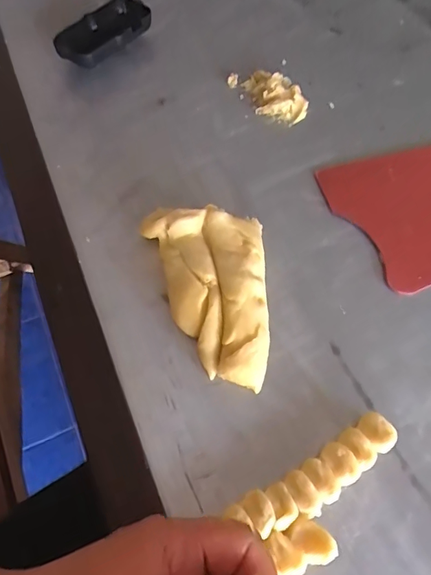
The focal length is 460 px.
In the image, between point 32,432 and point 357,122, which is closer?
point 357,122

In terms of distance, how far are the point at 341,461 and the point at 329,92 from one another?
14.00 inches

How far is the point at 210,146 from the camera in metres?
0.43

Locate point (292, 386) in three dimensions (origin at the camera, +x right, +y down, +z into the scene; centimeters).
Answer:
(5.4, 7.0, 32.0)

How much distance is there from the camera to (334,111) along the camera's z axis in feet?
1.49

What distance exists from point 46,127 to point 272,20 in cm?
29.0

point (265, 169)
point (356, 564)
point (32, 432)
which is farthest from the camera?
point (32, 432)

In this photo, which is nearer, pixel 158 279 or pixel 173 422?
pixel 173 422

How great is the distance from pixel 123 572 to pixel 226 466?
11.4cm

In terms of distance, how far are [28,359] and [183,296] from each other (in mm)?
894

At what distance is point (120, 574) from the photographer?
193 mm

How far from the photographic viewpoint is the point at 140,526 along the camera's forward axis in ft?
0.70

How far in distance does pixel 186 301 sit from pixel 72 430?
82.8 cm

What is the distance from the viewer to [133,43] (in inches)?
19.58

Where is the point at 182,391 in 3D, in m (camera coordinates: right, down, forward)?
(-0.023, 0.073, 0.320)

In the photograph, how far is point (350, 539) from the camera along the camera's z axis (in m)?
0.28

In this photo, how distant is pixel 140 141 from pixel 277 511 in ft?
1.14

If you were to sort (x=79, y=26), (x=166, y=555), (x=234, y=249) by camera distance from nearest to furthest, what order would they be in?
(x=166, y=555), (x=234, y=249), (x=79, y=26)

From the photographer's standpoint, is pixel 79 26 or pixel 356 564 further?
pixel 79 26

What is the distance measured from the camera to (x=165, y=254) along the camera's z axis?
361 millimetres

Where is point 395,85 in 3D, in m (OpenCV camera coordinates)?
(0.186, -0.209, 0.472)

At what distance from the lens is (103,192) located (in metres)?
0.41

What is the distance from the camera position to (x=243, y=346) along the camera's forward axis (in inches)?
12.37
